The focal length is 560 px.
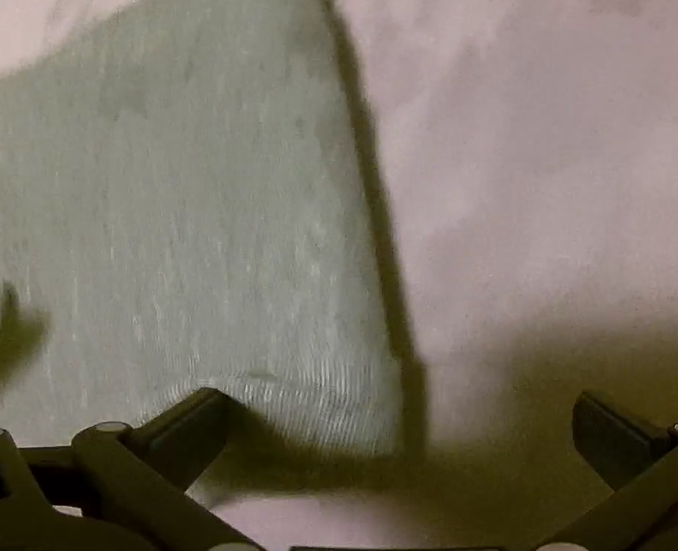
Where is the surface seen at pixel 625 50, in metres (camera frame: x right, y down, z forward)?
(0.135, -0.108, 0.227)

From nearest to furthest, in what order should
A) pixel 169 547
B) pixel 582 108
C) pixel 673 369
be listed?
pixel 169 547
pixel 673 369
pixel 582 108

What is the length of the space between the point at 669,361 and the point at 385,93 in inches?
7.00

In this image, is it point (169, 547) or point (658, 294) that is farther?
point (658, 294)

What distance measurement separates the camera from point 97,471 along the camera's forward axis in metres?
0.08

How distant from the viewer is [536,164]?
8.58 inches

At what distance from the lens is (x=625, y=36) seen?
0.755 ft

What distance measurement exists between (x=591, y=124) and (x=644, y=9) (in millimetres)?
88

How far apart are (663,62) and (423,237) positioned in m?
0.14

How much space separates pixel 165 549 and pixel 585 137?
21.9cm

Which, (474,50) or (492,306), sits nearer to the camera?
(492,306)

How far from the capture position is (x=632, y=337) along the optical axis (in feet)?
0.58

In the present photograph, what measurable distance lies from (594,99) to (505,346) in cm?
12.1

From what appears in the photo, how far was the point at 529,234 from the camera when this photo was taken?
0.20 metres

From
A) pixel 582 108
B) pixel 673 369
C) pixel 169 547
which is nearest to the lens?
pixel 169 547

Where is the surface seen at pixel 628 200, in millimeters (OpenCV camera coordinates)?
(110, -29, 193)

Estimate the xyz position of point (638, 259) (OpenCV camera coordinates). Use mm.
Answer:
(108, -5, 182)

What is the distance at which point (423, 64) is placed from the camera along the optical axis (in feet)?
0.86

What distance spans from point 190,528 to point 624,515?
5.7cm

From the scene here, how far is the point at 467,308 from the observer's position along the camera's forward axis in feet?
0.66

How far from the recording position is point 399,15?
0.28 meters

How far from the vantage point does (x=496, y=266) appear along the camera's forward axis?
203 mm

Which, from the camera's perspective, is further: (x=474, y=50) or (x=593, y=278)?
(x=474, y=50)
